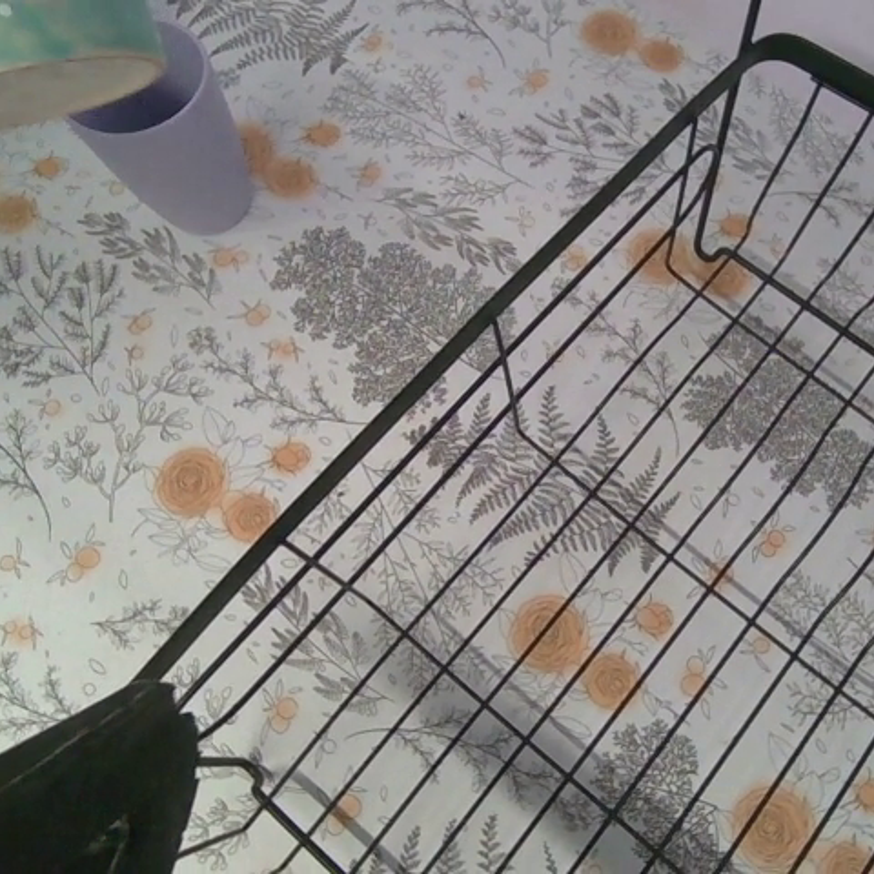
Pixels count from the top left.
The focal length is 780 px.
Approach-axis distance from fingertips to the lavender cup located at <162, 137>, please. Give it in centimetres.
33.9
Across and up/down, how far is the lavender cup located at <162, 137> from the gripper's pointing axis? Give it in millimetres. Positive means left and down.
(205, -44)
